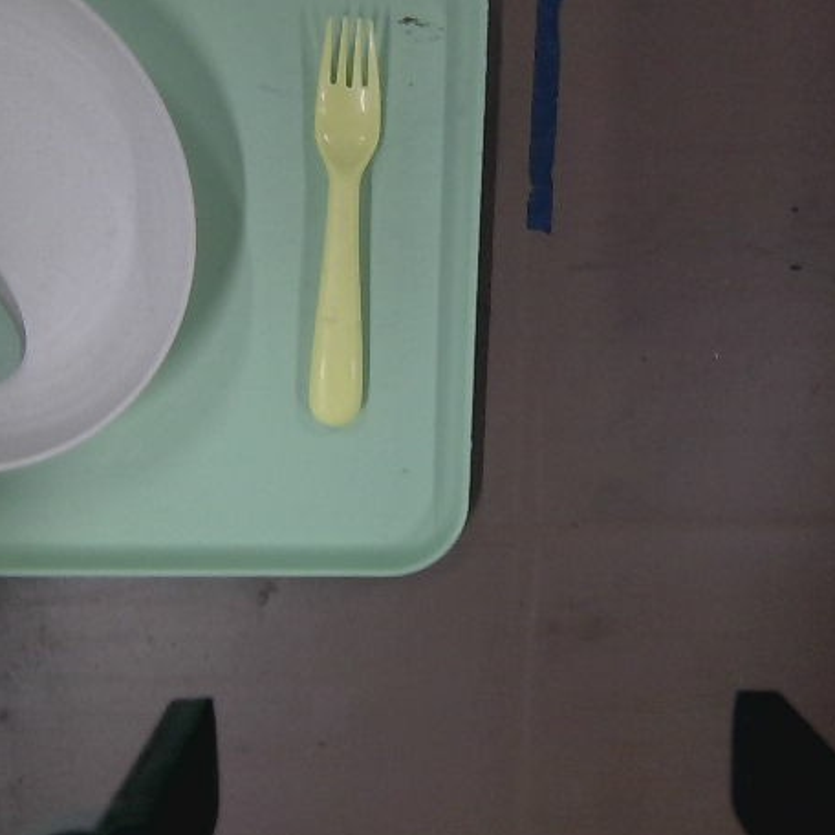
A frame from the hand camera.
Please report the distance between the fingertips and the fork at (348, 119).
Answer: ~24.0 cm
